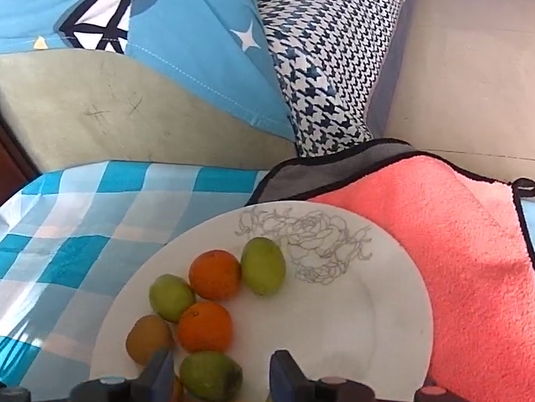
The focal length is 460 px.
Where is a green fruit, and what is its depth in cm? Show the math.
Pixel: (209, 377)
Opposite edges: (200, 401), (221, 352)
Apparent span = √((221 − 200)² + (401 − 352)²) = 53 px
True span ≈ 2.8 cm
Distance = focal length × true span ÷ apparent span = 460 × 2.8 ÷ 53 = 24.3 cm
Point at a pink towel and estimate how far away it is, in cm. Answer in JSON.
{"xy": [487, 306], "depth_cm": 19.7}
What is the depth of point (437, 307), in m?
0.221
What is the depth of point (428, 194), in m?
0.257
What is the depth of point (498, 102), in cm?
81.8
